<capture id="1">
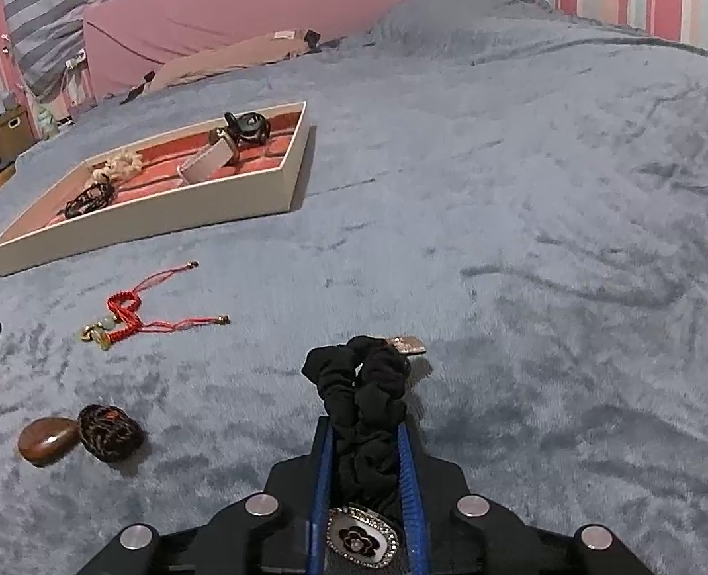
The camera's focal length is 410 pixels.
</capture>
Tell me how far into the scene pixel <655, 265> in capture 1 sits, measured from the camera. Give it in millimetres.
190
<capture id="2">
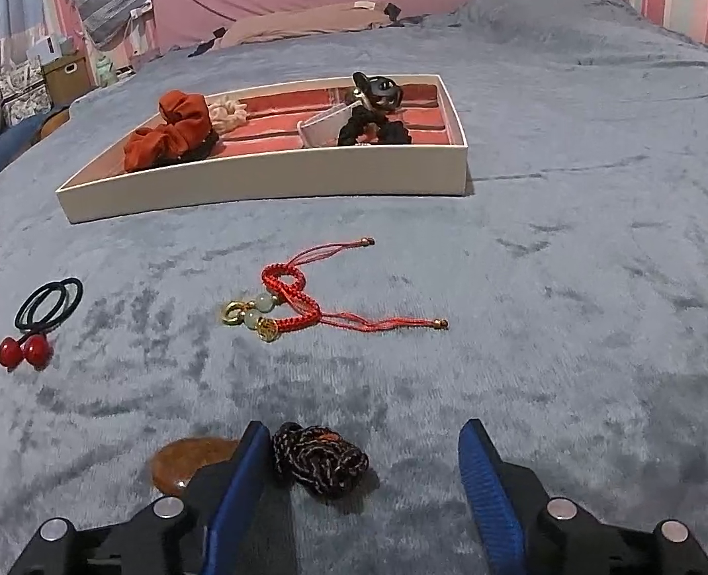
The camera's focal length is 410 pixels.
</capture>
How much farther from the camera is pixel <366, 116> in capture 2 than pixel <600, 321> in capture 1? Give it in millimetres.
135
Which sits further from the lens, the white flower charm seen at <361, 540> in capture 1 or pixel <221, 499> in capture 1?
pixel <221, 499> in capture 1
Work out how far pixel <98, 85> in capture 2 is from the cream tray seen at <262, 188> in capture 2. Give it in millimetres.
2165
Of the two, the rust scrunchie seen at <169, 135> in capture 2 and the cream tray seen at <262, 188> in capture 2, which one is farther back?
rust scrunchie
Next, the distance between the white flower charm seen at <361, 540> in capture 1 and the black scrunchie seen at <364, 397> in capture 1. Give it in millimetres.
40
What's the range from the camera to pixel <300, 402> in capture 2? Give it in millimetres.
141
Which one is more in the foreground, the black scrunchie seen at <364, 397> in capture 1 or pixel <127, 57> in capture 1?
black scrunchie seen at <364, 397> in capture 1
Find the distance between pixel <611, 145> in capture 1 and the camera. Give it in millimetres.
295
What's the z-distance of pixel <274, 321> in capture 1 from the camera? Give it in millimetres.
195
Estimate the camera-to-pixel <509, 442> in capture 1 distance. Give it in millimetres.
132
